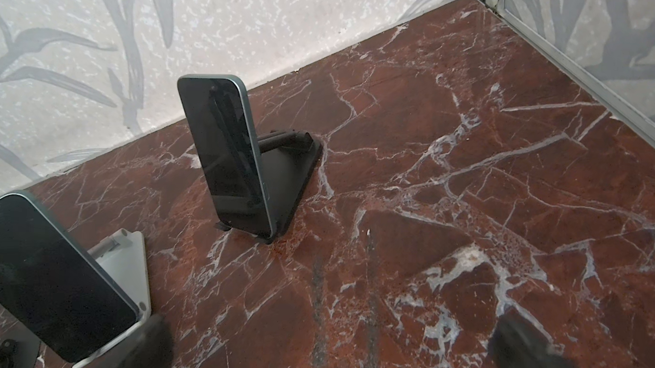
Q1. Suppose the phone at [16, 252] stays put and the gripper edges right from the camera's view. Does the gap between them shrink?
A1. No.

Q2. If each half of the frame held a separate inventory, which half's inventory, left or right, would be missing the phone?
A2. Right.

